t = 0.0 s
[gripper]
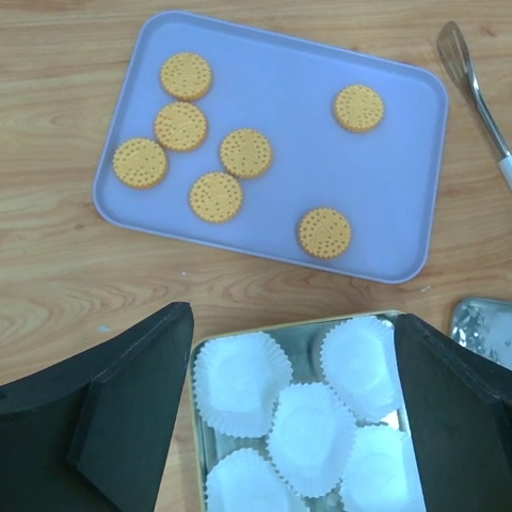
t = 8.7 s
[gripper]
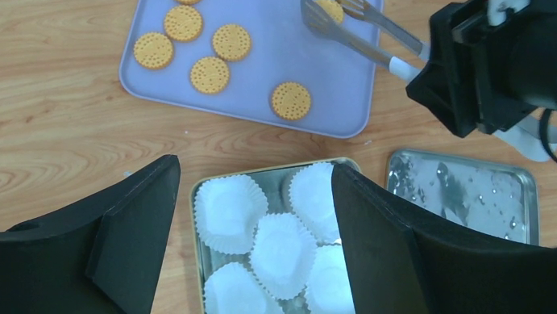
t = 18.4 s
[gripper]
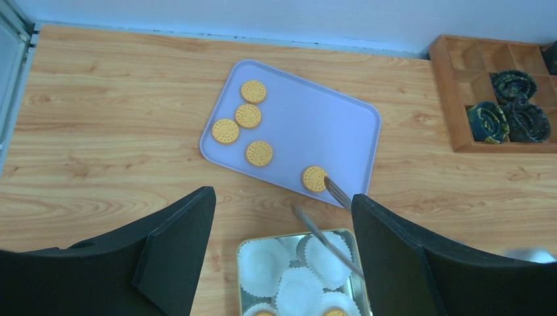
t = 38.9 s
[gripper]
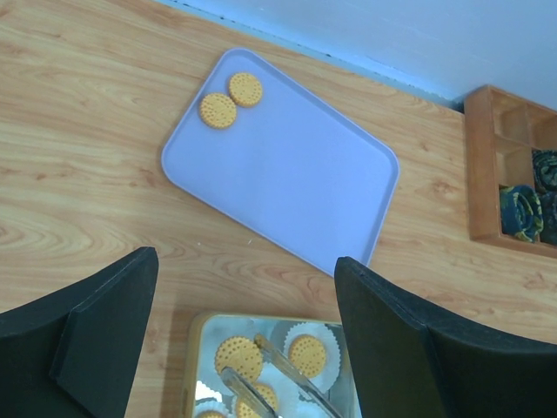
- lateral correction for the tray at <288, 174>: right
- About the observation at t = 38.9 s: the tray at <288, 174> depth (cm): 50.6
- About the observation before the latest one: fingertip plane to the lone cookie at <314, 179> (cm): 21.5
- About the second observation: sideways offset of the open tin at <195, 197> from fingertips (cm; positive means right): -6.8
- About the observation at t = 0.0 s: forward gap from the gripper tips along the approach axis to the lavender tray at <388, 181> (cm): 26.2
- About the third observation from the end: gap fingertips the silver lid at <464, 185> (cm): 38.1
